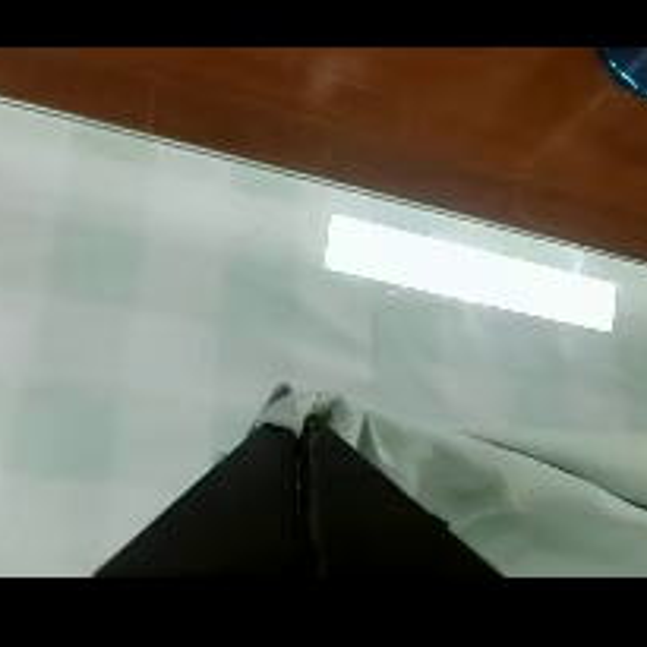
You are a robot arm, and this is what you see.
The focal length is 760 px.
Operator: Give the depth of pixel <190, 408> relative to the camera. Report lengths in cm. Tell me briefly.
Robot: Estimated at 32.8 cm.
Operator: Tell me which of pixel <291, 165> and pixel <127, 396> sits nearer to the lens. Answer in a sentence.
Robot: It's pixel <127, 396>.
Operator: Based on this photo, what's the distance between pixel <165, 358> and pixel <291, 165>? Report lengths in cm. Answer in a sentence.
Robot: It's about 13.6 cm.
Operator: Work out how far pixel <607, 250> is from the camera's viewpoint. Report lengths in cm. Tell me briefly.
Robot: Approximately 47.9 cm.
